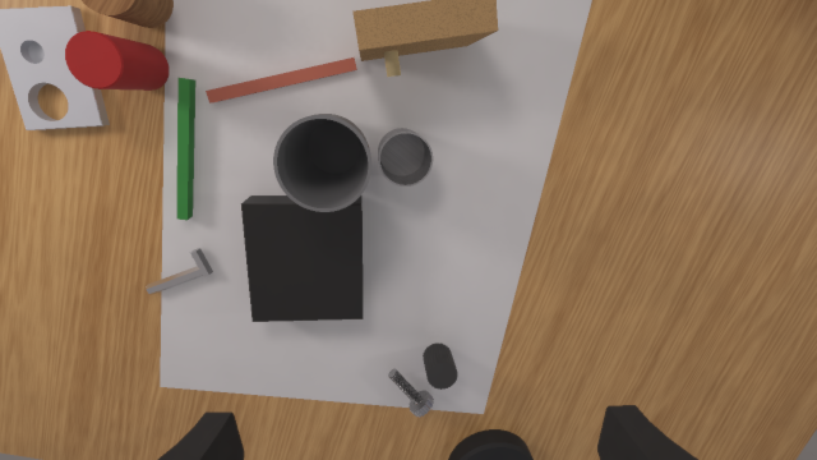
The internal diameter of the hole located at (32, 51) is 0.6 in.
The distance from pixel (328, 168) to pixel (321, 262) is 3.0 in.
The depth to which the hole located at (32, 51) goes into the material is 0.3 in.
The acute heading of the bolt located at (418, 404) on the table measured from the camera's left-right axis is 52 deg.
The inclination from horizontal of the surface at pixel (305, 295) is 0 deg.
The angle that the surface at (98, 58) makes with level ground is 0 deg.
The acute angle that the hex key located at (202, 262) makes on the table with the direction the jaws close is 18 deg.
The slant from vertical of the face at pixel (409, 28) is 90 deg.
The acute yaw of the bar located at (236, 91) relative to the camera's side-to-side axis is 12 deg.
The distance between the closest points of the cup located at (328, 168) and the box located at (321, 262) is 0.5 in.
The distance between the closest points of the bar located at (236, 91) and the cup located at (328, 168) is 1.2 in.
